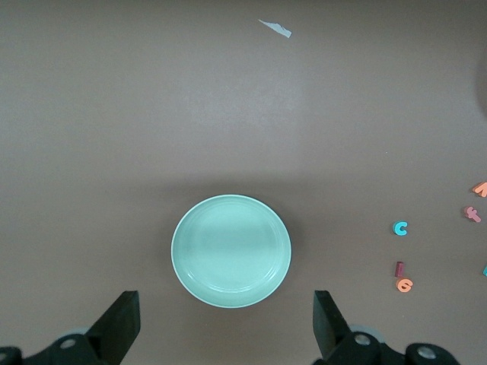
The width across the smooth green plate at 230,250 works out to 19.5 centimetres.
